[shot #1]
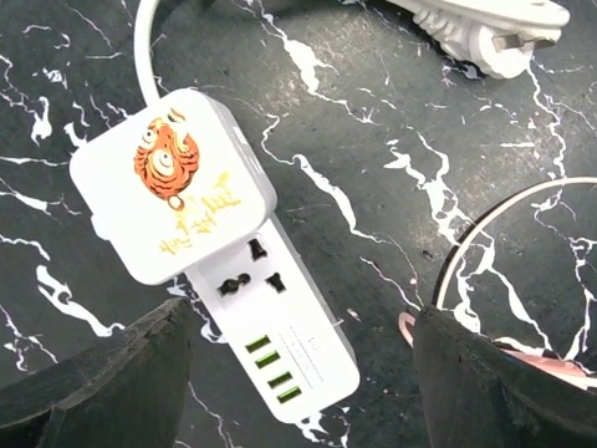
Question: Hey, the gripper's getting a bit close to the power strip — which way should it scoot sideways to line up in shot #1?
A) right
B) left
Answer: B

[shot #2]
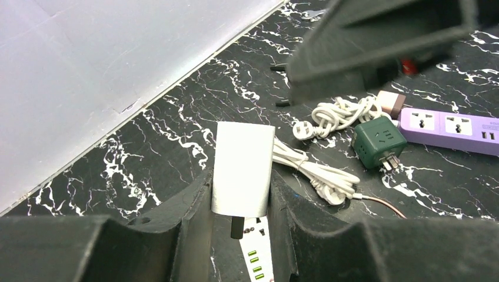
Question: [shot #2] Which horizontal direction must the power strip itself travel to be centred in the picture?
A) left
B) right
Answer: A

